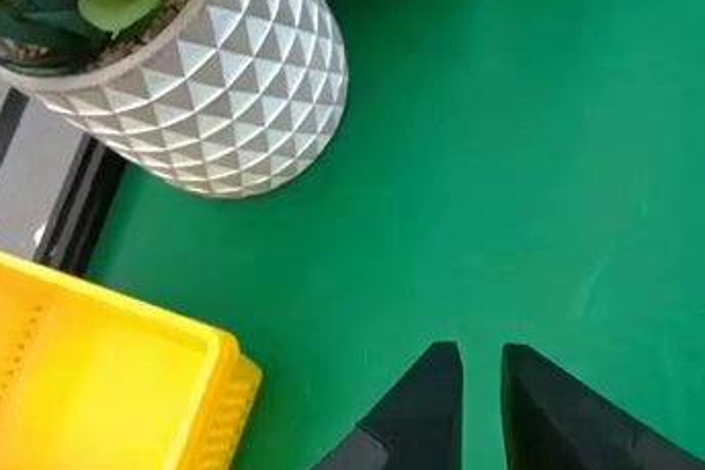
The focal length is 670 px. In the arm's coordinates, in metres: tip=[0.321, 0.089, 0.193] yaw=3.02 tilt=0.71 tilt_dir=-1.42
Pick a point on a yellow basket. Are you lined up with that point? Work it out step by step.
Yellow basket: pixel (70, 399)
Going straight down, the gripper lands at: (550, 449)
Error right in the image: about -0.243 m
Error up in the image: about 0.028 m
Image right, in the arm's axes = (cos(yaw), sin(yaw)) = (cos(3.02), sin(3.02)) = (-0.993, 0.121)
Image up, in the arm's axes = (-sin(yaw), cos(yaw)) = (-0.121, -0.993)
Move = error right * image right + error up * image up = -0.243 * (-0.993, 0.121) + 0.028 * (-0.121, -0.993) = (0.238, -0.057) m
Target = tip + move = (0.321, 0.089) + (0.238, -0.057) = (0.559, 0.032) m
Length of the move = sqrt(0.238^2 + (-0.057)^2) = 0.245 m
Lined up (within 0.02 m)? 0.245 >= 0.02, so no
